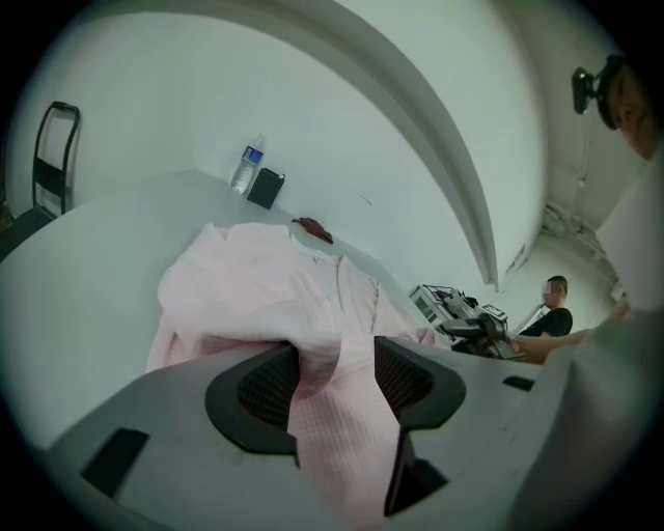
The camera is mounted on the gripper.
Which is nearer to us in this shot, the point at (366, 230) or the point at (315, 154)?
the point at (315, 154)
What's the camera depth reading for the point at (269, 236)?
~33.7 centimeters
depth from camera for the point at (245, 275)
~21.8 centimeters
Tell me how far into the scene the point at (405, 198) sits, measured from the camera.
~72.3 centimeters
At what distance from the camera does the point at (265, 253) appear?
~29.1 centimeters
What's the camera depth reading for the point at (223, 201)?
~35.5 centimeters
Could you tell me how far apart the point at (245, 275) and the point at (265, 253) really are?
~8.3 centimeters
